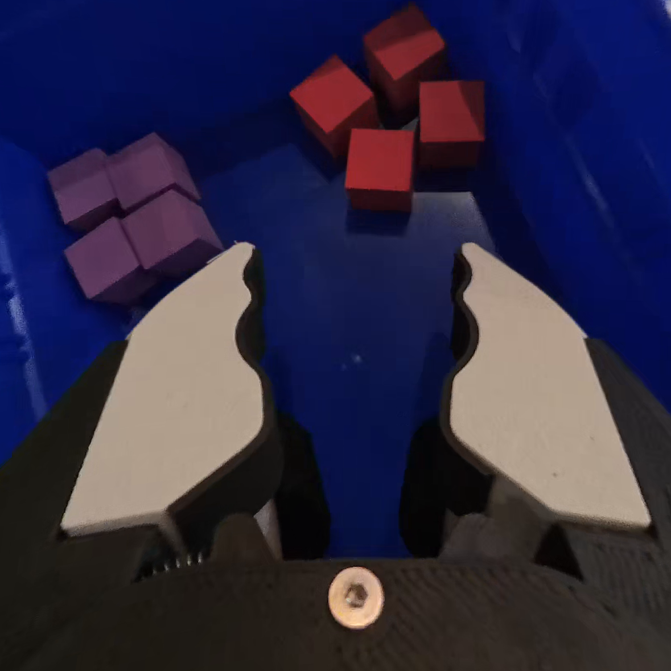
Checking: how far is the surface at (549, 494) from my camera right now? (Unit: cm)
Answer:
Estimated at 6.5 centimetres.
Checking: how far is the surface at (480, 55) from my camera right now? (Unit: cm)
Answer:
16.2 centimetres, roughly.
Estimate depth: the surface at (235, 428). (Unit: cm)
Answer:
That's 7.6 centimetres.
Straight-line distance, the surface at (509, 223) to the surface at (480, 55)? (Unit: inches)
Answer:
They're about 2.6 inches apart.
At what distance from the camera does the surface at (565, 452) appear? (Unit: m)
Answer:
Its depth is about 0.070 metres.
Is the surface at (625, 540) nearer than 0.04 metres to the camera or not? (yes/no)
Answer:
No
